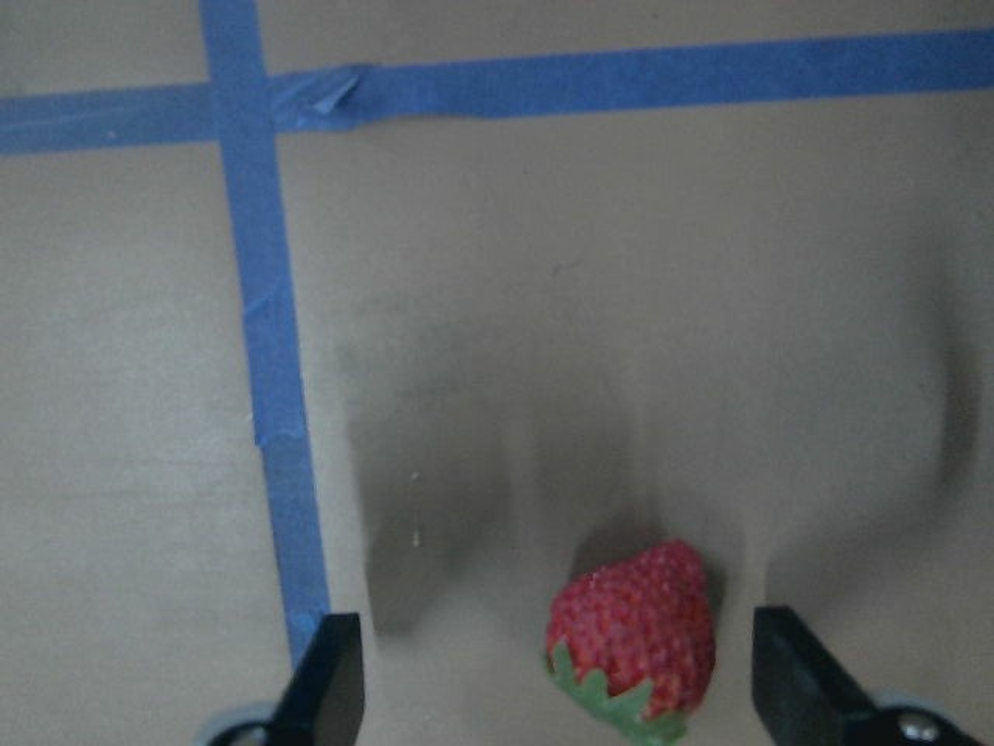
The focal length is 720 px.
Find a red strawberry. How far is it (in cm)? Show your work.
Position in the image: (629, 636)
Edges: (549, 660), (713, 635)
Span in the image = sqrt((713 - 549)^2 + (660 - 635)^2) = 166 px
True span: about 3.1 cm
Depth = focal length * true span / span in the image = 720 * 3.1 / 166 = 13.4 cm
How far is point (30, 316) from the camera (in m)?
0.14
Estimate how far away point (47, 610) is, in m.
0.15
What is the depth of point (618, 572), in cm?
13.9
